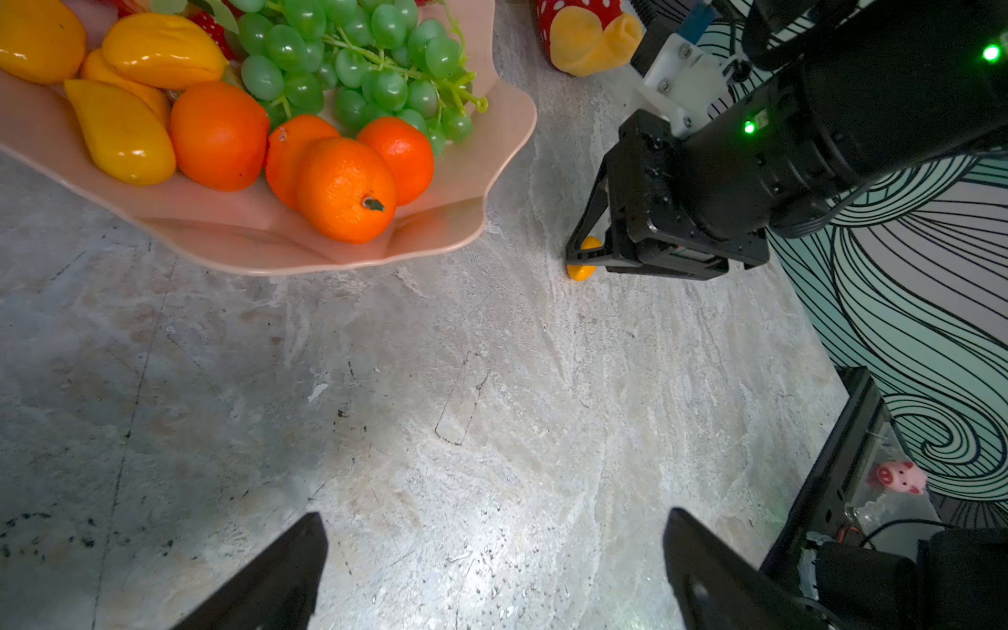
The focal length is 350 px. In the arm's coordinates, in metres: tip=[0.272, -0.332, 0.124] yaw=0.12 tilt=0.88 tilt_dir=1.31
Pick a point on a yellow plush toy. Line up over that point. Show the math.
Yellow plush toy: pixel (589, 35)
Spot straight below the gripper: (405, 490)
Gap right in the picture ≈ 0.112 m
Gap up in the picture ≈ 0.318 m
Picture right, in the arm's axes = (cos(yaw), sin(yaw)) = (cos(0.12), sin(0.12)) = (0.993, 0.120)
Picture up, in the arm's axes = (-sin(yaw), cos(yaw)) = (-0.120, 0.993)
Move = gap right × picture right + gap up × picture up = 0.112 × (0.993, 0.120) + 0.318 × (-0.120, 0.993) = (0.073, 0.329) m
New position = tip + move = (0.272, -0.332) + (0.073, 0.329) = (0.345, -0.003) m
Distance to move = √(0.073² + 0.329²) = 0.337 m
Lined up already (within 0.02 m)? 0.337 ≥ 0.02, so no
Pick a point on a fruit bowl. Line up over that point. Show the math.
Fruit bowl: pixel (239, 232)
Spot straight below the gripper: (405, 490)
Gap right in the picture ≈ -0.088 m
Gap up in the picture ≈ 0.101 m
Picture right, in the arm's axes = (cos(yaw), sin(yaw)) = (cos(0.12), sin(0.12)) = (0.993, 0.120)
Picture up, in the arm's axes = (-sin(yaw), cos(yaw)) = (-0.120, 0.993)
Move = gap right × picture right + gap up × picture up = -0.088 × (0.993, 0.120) + 0.101 × (-0.120, 0.993) = (-0.100, 0.090) m
New position = tip + move = (0.272, -0.332) + (-0.100, 0.090) = (0.172, -0.242) m
Distance to move = √((-0.100)² + 0.090²) = 0.135 m
Lined up already (within 0.02 m)? 0.135 ≥ 0.02, so no
